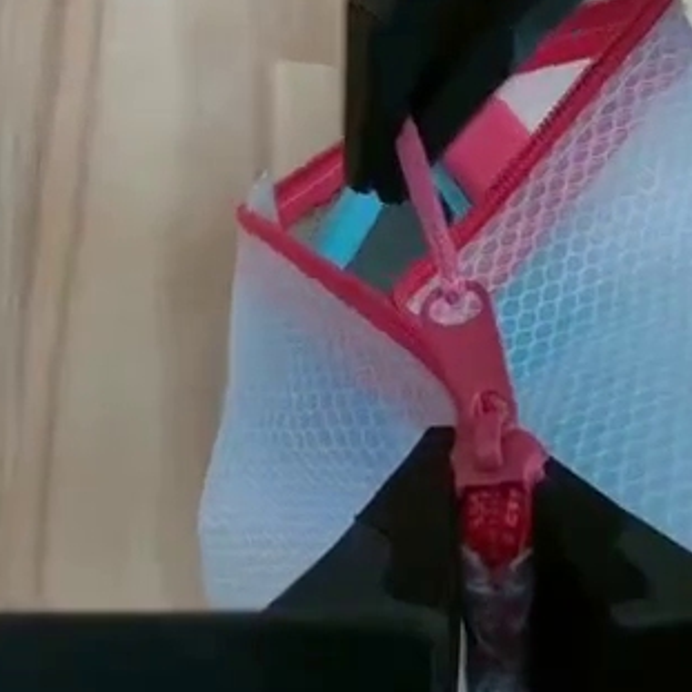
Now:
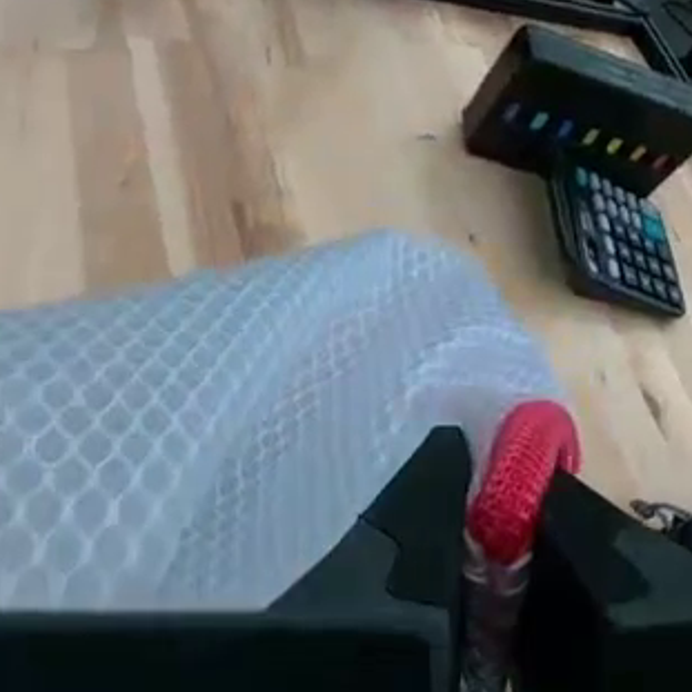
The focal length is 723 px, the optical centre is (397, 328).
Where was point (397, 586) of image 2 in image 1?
on the gripper
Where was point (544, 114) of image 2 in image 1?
out of view
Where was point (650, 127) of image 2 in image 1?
out of view
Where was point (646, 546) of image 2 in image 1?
on the gripper
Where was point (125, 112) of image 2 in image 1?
out of view
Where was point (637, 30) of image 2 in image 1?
out of view
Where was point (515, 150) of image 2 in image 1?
out of view
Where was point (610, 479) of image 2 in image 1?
out of view
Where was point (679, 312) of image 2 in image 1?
out of view
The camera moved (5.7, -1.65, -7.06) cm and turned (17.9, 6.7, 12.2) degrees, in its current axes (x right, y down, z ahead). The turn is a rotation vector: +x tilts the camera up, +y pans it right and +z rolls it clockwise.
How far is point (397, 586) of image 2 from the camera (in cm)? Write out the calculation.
Same point in image 1: it moves with the camera, so can't triangulate
Depth ≈ 6.1 cm
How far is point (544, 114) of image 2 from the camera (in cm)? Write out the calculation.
Same point in image 1: out of view, so can't triangulate
Depth ≈ 53.8 cm
